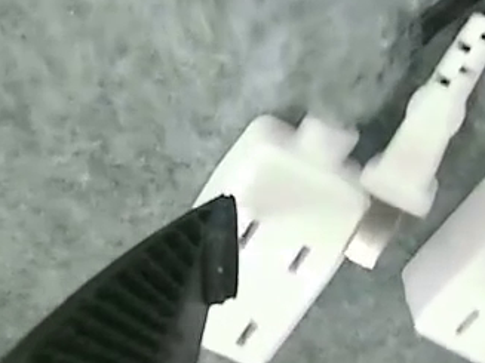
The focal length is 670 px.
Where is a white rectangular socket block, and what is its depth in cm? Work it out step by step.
Pixel: (298, 193)
Endpoints: (213, 352), (319, 122)
Size in the image = sqrt((319 - 213)**2 + (352 - 122)**2) = 253 px
Actual size ~ 5.4 cm
Distance from the camera = focal length * actual size / size in the image = 670 * 5.4 / 253 = 14.3 cm
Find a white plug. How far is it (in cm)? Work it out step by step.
Pixel: (396, 178)
Endpoints: (389, 203), (482, 17)
Size in the image = sqrt((482 - 389)**2 + (203 - 17)**2) = 208 px
Actual size ~ 3.9 cm
Distance from the camera = focal length * actual size / size in the image = 670 * 3.9 / 208 = 12.6 cm
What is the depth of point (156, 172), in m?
0.148
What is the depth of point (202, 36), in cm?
13.4
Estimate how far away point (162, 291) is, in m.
0.104
